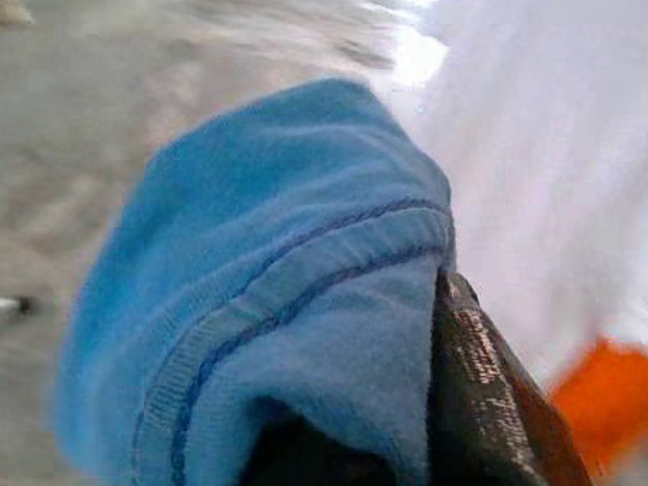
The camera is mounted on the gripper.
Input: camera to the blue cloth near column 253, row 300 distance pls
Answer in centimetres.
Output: 6.8 centimetres.
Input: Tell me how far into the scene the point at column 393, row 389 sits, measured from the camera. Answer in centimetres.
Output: 6.0 centimetres.
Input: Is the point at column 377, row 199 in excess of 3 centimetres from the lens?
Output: Yes.
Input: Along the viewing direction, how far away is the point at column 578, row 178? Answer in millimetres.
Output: 532 millimetres.
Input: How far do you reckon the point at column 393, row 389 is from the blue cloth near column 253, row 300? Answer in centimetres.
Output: 2.0 centimetres.
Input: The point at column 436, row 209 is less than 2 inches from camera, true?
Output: No.
